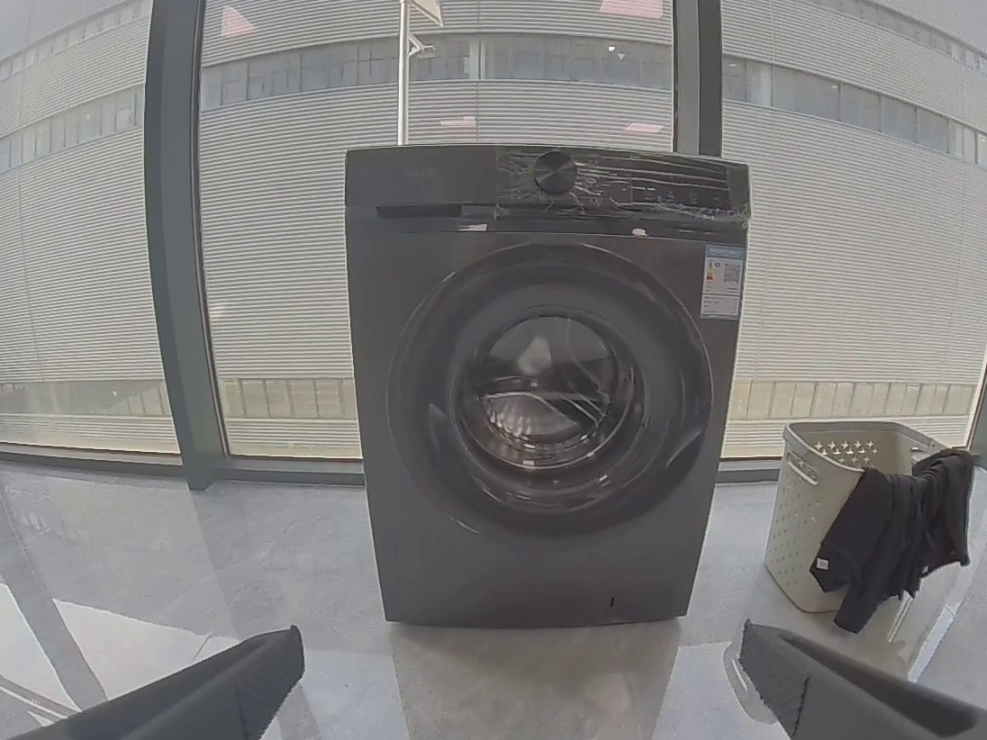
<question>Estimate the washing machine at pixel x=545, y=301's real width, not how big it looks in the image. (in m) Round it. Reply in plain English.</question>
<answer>The real width of the washing machine at pixel x=545, y=301 is roughly 0.57 m.</answer>
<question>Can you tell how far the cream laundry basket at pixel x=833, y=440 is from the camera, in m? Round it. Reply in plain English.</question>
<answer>The cream laundry basket at pixel x=833, y=440 has a depth from the camera of 0.97 m.</answer>
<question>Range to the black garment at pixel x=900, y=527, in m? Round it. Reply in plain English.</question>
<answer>Along the camera's viewing axis, the black garment at pixel x=900, y=527 is 0.69 m out.</answer>
